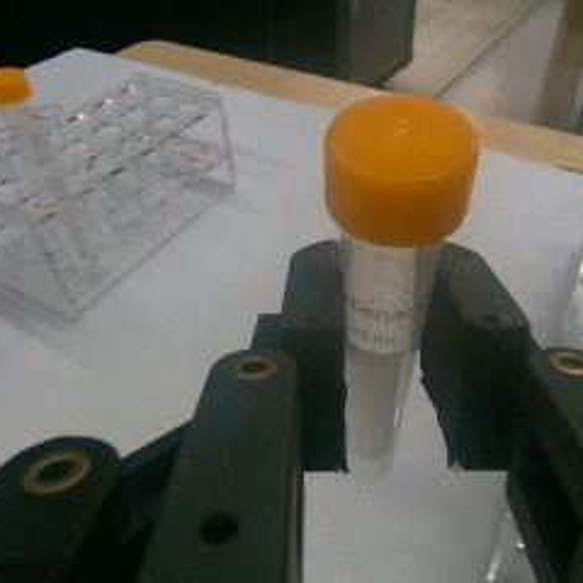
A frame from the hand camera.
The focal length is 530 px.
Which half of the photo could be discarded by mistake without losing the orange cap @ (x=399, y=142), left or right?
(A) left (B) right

(A)

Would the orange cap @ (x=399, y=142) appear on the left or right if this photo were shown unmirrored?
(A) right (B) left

(A)

